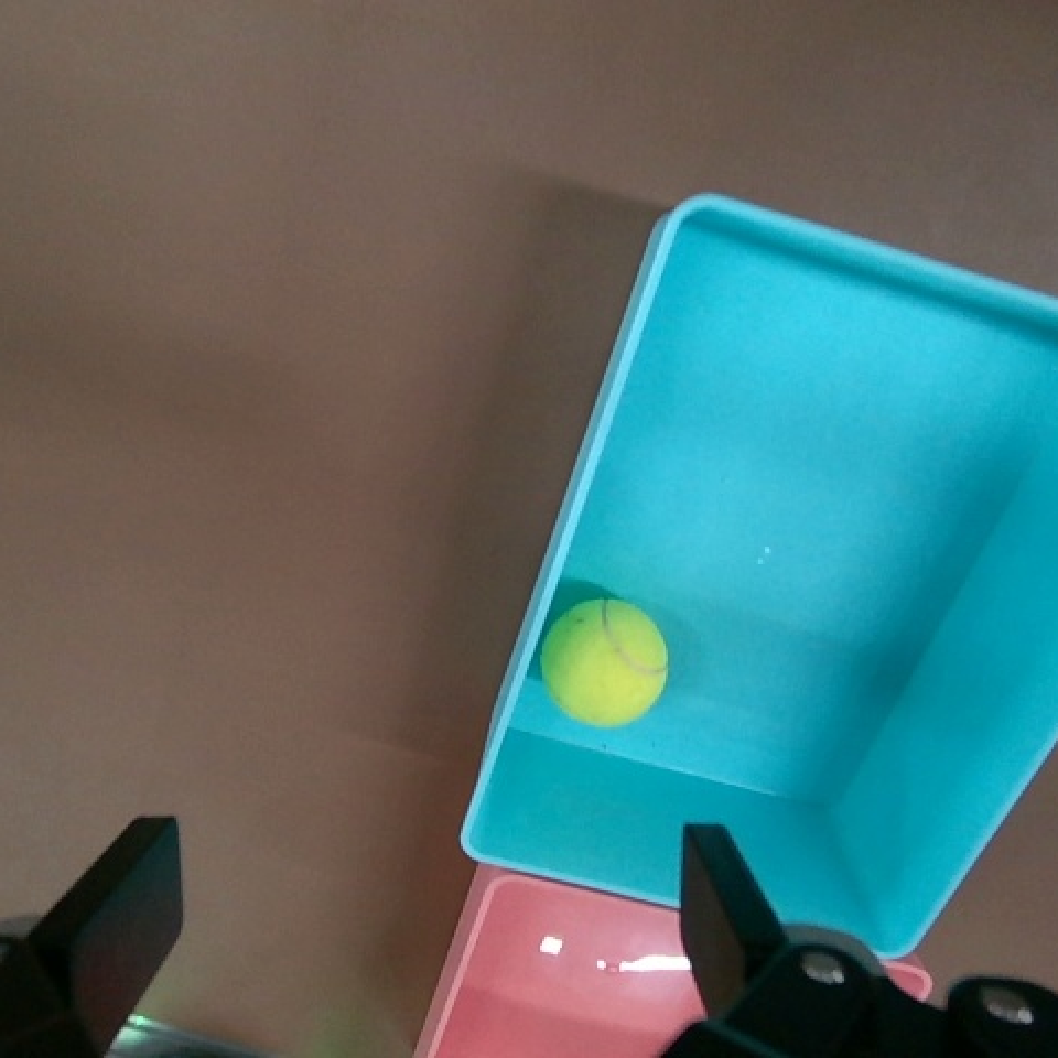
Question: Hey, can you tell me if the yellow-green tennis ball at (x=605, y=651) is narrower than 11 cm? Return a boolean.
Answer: true

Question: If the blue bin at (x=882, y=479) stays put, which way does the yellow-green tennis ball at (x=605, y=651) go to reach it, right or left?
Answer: right

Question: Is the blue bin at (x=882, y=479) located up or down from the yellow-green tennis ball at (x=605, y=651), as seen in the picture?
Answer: up

